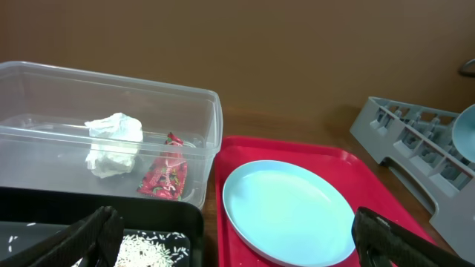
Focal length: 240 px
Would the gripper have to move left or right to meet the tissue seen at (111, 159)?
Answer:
left
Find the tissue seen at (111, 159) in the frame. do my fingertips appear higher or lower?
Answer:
lower
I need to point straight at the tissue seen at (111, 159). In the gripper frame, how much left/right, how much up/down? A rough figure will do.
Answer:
left by 167 mm, down by 97 mm
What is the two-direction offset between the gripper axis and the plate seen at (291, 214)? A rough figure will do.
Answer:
right by 75 mm, down by 178 mm
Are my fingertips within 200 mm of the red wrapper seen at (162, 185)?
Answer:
nope
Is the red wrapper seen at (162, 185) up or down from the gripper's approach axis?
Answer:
down
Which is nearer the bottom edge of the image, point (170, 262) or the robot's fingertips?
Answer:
point (170, 262)
